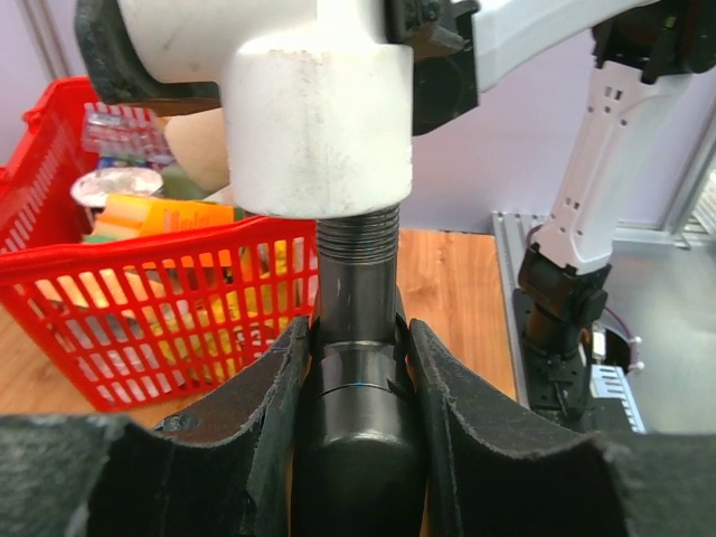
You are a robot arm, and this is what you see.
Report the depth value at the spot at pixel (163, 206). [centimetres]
46.5
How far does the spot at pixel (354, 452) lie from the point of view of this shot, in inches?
3.5
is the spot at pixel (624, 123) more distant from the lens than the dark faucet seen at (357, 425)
Yes
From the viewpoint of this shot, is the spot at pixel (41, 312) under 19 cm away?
No
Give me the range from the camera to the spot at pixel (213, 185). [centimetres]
59.2
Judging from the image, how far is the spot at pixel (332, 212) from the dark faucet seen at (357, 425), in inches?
1.6
